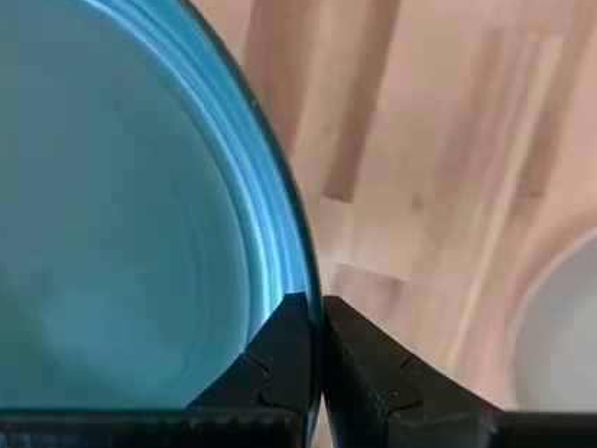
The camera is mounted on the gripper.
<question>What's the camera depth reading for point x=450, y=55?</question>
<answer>270 mm</answer>
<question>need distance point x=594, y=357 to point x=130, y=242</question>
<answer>277 mm</answer>
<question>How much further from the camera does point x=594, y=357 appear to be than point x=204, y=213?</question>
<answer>156 mm</answer>
